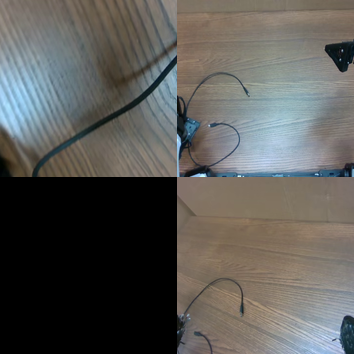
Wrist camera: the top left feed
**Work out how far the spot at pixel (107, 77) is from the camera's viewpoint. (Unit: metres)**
Approximately 0.171 m.

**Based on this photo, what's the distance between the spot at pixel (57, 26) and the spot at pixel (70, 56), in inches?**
Approximately 1.0 in.

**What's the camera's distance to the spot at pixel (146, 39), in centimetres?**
Approximately 16.0 cm.

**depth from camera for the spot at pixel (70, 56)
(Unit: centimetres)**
Approximately 17.1 cm.

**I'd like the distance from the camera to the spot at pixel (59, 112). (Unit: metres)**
Approximately 0.184 m.

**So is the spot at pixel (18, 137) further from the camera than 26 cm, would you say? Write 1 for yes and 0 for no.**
0

